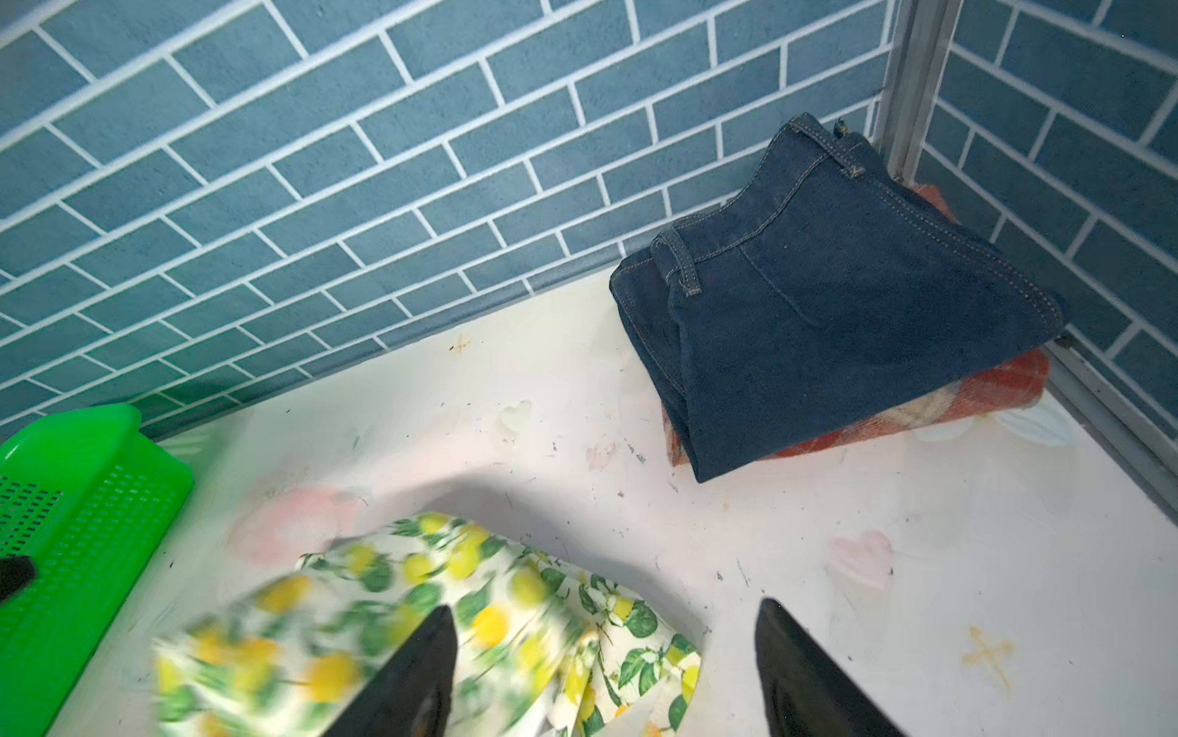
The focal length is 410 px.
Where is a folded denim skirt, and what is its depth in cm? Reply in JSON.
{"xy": [829, 300], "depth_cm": 28.2}
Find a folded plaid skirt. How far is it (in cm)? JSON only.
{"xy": [994, 389], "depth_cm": 26.0}
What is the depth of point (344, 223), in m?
0.43
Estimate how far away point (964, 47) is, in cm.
35.3
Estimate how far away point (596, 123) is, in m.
0.40
